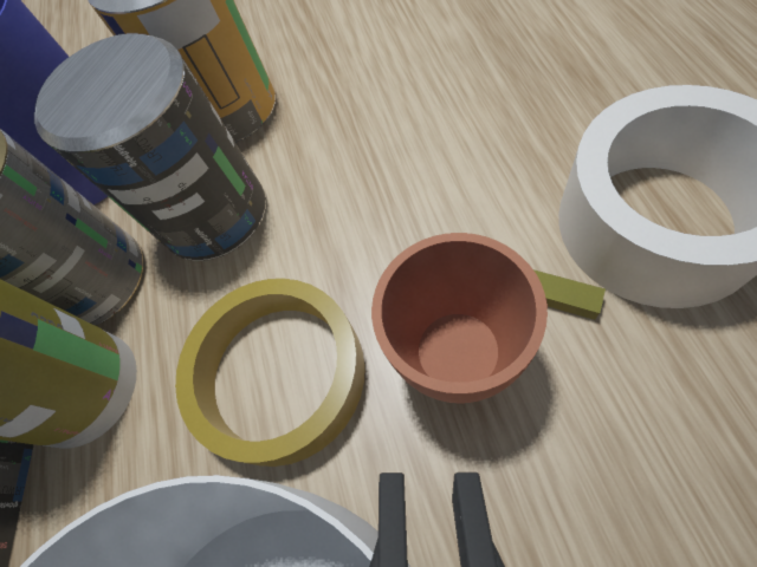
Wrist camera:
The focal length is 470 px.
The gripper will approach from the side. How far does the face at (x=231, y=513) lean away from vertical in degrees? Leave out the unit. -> 12
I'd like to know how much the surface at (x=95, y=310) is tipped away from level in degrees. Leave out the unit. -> 90
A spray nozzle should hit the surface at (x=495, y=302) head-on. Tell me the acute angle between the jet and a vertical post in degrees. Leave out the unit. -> 76
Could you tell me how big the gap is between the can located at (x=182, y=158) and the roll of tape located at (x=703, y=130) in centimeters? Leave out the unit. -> 18.1
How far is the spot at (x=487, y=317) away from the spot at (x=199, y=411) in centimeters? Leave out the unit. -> 15.2
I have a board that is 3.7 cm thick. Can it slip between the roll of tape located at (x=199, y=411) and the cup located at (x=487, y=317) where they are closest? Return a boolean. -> false
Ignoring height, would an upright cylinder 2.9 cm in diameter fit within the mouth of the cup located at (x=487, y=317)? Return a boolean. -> true
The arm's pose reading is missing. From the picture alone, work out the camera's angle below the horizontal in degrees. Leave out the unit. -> 63
